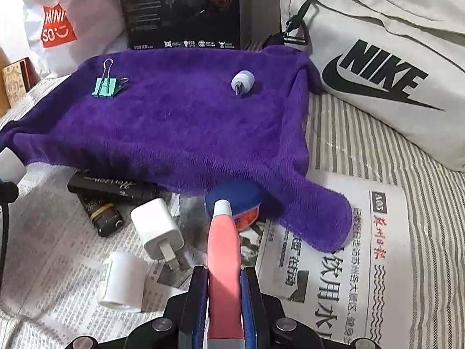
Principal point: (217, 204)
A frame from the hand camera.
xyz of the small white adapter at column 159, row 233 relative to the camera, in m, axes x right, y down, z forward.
(-0.040, 0.015, 0.155)
